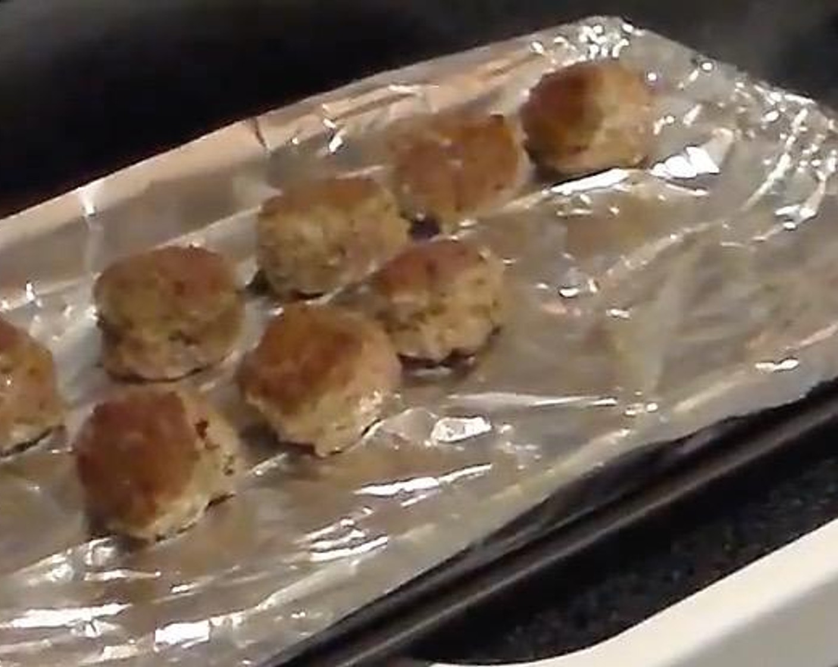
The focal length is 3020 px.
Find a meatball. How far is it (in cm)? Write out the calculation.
Location: (155, 461)
Endpoints: (81, 482), (237, 438)
Span in the image = sqrt((237 - 81)^2 + (482 - 438)^2) = 162 px
Real span: about 4.0 cm
Distance from the camera = focal length * real span / span in the image = 3020 * 4.0 / 162 = 74.6 cm
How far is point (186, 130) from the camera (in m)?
0.889
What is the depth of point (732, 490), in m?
0.752
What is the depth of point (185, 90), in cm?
88.8
